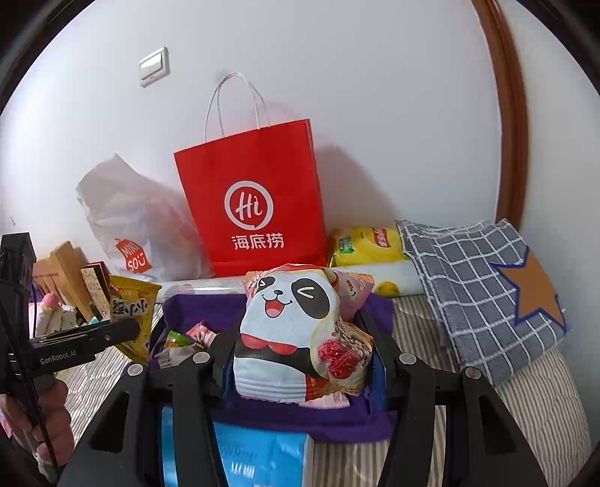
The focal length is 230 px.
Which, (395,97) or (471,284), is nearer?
(471,284)

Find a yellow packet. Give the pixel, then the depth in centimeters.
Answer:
(368,240), 41.9 centimeters

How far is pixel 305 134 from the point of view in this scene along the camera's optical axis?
0.278 metres

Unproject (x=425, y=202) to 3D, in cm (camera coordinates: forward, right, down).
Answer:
(45.0, 26.4, -11.5)

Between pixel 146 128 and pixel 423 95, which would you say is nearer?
pixel 423 95

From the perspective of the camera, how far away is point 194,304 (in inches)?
14.24

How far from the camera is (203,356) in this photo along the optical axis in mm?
74

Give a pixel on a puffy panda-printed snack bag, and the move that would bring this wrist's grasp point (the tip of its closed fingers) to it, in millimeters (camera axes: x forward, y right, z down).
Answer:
(296,329), offset (-57, -4, -13)

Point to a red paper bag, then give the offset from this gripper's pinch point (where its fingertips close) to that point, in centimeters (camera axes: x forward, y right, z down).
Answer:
(255, 203), offset (21.9, -7.8, -11.7)

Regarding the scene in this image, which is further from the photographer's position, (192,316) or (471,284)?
(192,316)

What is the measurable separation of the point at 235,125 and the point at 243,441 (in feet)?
1.626

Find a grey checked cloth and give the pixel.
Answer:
(479, 284)

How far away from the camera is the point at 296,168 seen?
30.8cm

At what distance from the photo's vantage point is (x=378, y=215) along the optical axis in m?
0.474

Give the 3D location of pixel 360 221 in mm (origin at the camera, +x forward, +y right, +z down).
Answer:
(484, 120, -73)

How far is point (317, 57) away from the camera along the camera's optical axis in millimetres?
317

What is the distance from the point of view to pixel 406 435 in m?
0.042

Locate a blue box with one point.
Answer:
(259, 457)

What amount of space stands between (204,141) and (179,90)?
0.480 feet

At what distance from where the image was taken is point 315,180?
1.037ft

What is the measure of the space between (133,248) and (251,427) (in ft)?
1.320

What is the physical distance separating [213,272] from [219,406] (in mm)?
444
